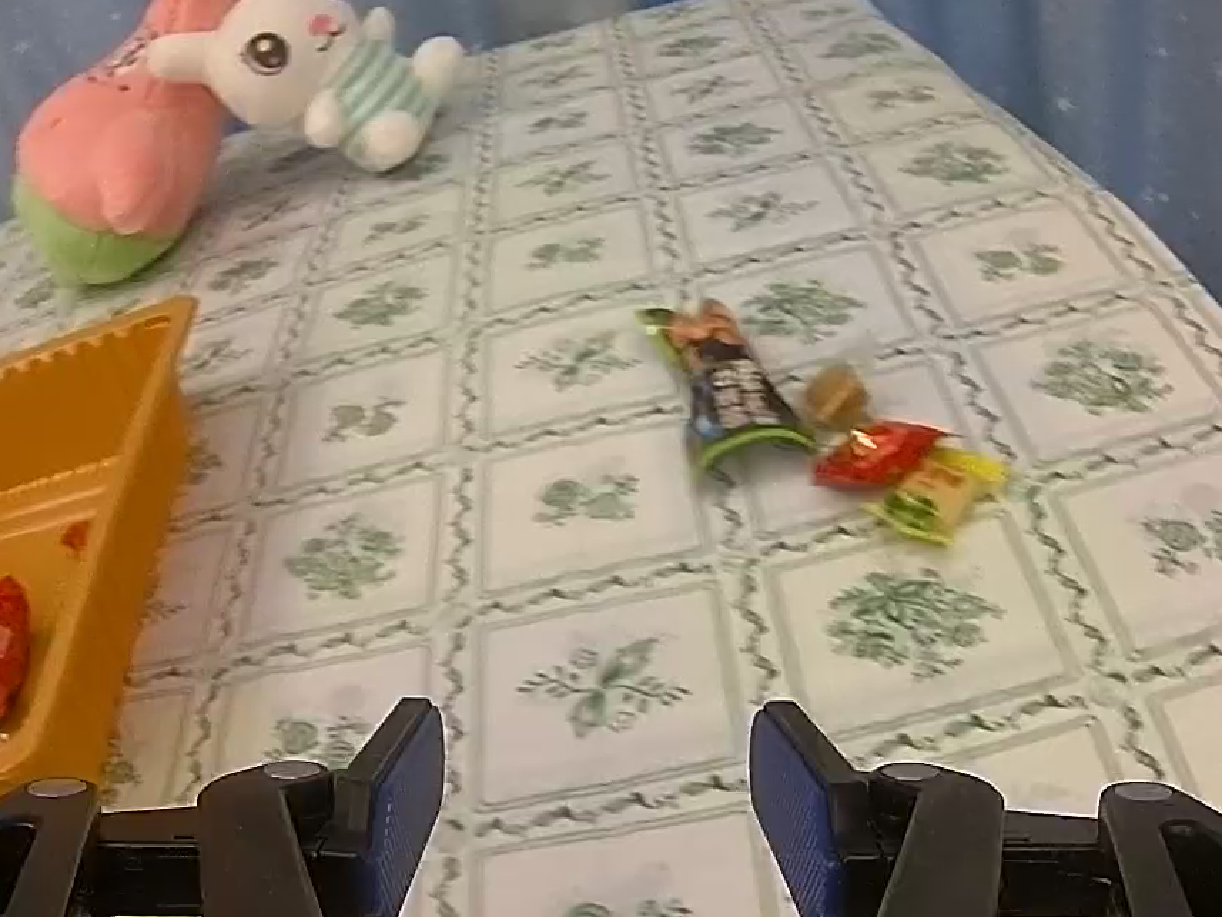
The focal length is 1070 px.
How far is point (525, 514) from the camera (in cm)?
40.8
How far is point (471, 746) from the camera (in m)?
0.335
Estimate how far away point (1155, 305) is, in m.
0.399
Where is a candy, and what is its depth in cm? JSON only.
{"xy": [871, 457], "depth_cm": 35.7}
